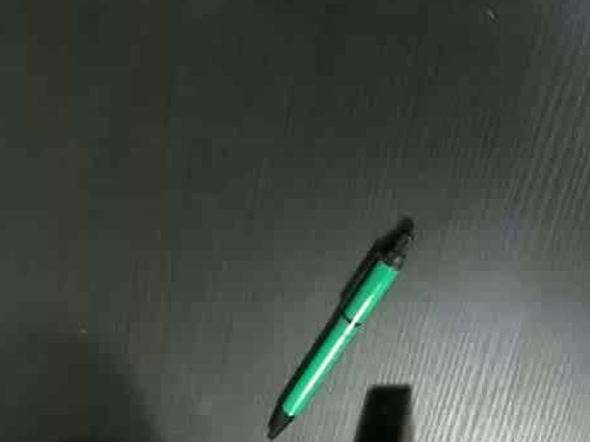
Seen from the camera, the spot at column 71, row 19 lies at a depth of 45.4 centimetres.
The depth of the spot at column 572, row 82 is 42.8 centimetres.
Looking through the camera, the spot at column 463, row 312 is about 47.6 centimetres away.
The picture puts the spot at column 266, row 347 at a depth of 50.0 centimetres.
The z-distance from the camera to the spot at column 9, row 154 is 48.2 centimetres.
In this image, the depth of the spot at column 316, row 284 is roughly 48.2 centimetres.
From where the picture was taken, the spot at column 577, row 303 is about 46.6 centimetres away.
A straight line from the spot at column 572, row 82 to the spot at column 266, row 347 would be 20.6 centimetres long.
